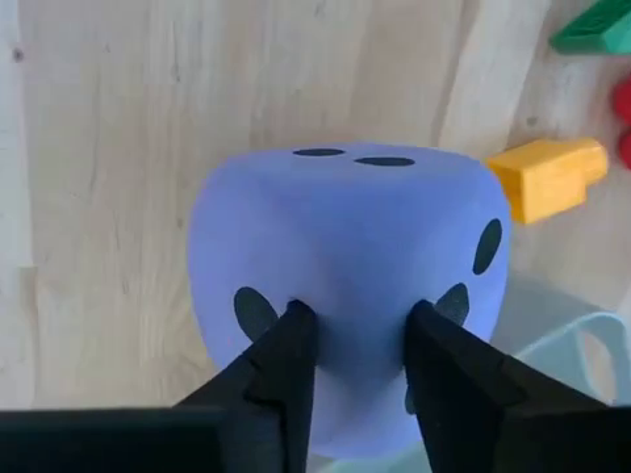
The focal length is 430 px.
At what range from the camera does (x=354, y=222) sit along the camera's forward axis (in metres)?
0.10

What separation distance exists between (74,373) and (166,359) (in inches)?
1.86

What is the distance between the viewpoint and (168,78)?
7.15 inches

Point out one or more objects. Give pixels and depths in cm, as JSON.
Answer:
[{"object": "soft purple die", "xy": [350, 250], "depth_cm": 9.5}]

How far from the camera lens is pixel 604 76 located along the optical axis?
23.9cm

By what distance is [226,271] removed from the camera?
0.13m

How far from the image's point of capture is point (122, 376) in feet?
0.77

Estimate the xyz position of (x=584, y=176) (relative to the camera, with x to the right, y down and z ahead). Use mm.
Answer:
(145, -32, 229)

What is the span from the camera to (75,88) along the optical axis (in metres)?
0.17

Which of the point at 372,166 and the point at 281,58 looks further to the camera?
the point at 281,58

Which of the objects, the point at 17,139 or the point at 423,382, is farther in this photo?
the point at 17,139

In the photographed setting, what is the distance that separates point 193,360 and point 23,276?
96 millimetres

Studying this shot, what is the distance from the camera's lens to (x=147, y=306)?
0.22 m

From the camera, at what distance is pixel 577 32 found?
0.698 feet

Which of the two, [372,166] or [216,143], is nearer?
[372,166]

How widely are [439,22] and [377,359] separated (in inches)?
6.84

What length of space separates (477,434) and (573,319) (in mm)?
171

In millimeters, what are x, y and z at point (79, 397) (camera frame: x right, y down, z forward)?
(-130, 89, 231)
